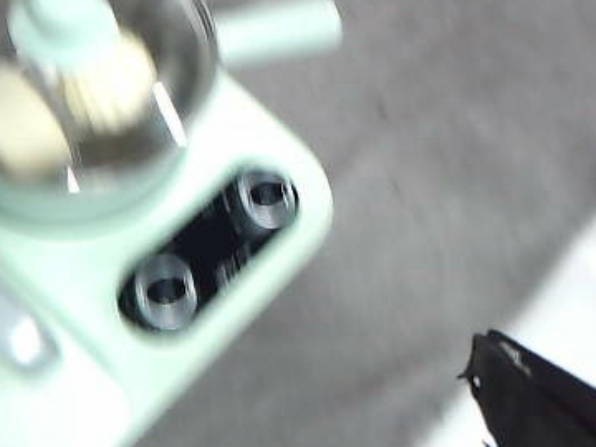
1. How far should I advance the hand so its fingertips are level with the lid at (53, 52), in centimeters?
24.0 centimeters more.
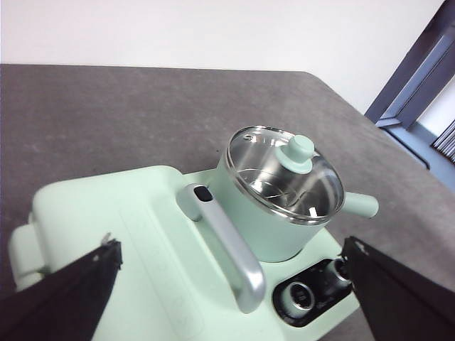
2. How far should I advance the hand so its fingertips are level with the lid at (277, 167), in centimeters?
25.3 centimeters more.
